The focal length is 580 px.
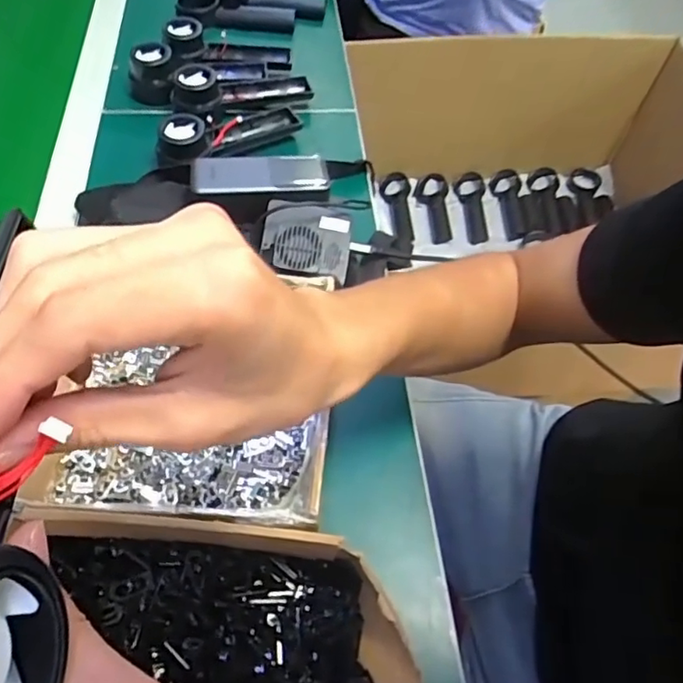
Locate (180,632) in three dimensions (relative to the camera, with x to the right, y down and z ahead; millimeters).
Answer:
(-98, 176, 353)

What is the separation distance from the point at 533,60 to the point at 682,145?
12.88 inches

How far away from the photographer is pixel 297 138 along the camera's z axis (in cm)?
66.5

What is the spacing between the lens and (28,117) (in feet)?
5.489

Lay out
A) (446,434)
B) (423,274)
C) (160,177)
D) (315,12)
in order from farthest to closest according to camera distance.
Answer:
1. (315,12)
2. (446,434)
3. (160,177)
4. (423,274)

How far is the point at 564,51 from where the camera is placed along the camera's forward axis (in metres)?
1.078

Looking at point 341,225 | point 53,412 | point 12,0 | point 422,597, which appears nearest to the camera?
point 53,412

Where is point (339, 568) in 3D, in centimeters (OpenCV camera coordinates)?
(-0.2, 14.6, 37.9)

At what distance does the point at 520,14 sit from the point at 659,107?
1.017 ft

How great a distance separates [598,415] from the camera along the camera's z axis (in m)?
0.616

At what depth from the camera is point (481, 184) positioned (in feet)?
3.830

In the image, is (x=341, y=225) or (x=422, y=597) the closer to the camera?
(x=422, y=597)

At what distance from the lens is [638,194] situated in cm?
115.0

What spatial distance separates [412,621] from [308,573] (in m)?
0.085

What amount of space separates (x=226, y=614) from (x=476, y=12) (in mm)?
1081

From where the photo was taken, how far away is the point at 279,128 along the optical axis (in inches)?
25.24

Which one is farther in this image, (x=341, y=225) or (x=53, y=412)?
(x=341, y=225)

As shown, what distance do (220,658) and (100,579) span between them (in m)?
0.088

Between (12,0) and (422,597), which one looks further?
(12,0)

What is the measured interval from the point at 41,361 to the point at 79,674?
0.079m

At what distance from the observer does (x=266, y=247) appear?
0.502 metres

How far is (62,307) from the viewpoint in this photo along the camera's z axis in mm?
138

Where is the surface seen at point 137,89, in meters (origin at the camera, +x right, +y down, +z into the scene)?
(-0.243, -0.299, 0.661)
